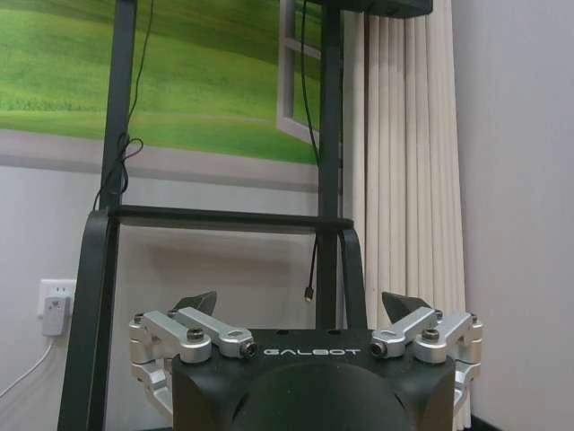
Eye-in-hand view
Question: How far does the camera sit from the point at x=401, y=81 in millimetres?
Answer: approx. 1018 millimeters

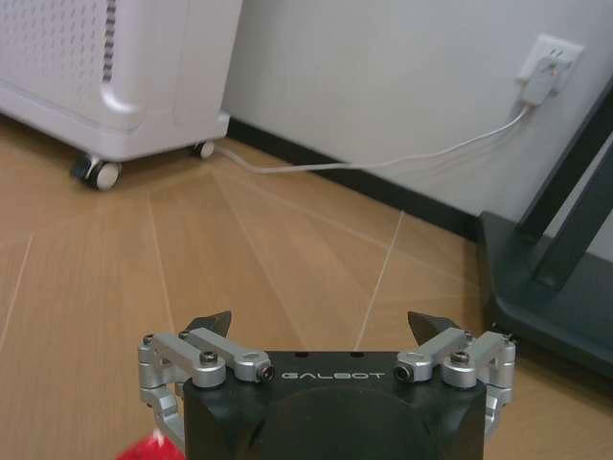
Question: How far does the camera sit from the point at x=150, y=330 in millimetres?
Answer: approx. 380 millimeters

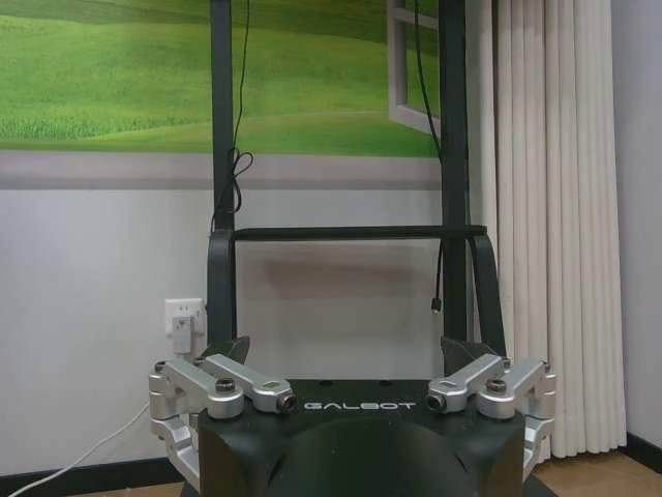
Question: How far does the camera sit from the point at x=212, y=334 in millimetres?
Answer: approx. 710 millimeters

